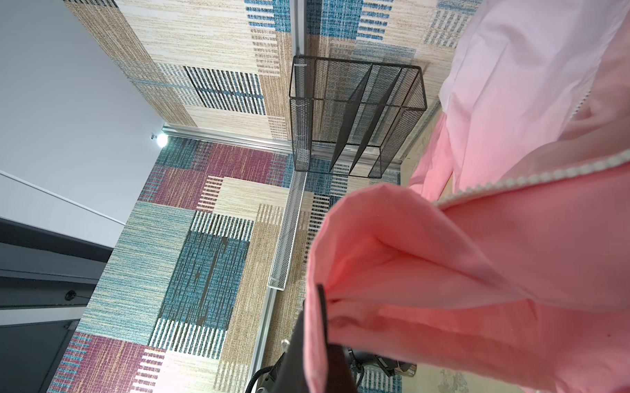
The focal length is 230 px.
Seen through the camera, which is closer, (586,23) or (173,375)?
(586,23)

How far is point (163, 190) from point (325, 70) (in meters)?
0.70

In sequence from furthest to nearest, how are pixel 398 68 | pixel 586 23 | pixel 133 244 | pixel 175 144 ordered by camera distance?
pixel 175 144 > pixel 133 244 > pixel 398 68 > pixel 586 23

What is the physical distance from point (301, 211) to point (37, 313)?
2.11 m

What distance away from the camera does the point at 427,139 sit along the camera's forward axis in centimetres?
65.5

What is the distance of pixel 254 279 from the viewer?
75.7cm

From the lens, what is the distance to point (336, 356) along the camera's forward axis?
6.9cm

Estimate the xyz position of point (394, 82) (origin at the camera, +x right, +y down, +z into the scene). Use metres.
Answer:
(0.201, -0.271, 0.590)

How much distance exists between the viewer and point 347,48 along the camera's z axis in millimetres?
566

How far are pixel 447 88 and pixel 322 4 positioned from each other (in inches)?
11.97

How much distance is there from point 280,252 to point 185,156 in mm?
539

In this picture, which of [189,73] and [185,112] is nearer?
[189,73]

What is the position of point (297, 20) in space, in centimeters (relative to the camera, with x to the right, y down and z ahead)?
(-3.7, -34.0, 47.7)

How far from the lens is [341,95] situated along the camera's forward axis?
658 millimetres

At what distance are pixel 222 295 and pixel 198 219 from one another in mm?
263

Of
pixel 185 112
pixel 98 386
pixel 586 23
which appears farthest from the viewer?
pixel 185 112

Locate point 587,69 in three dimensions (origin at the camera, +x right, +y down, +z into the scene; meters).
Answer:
(0.278, -0.122, 0.237)

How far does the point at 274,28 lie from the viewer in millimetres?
538

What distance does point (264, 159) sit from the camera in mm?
925

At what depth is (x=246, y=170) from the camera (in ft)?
2.96

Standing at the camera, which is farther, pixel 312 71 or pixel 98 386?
pixel 98 386

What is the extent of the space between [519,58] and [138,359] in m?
1.05

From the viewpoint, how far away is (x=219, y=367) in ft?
2.19
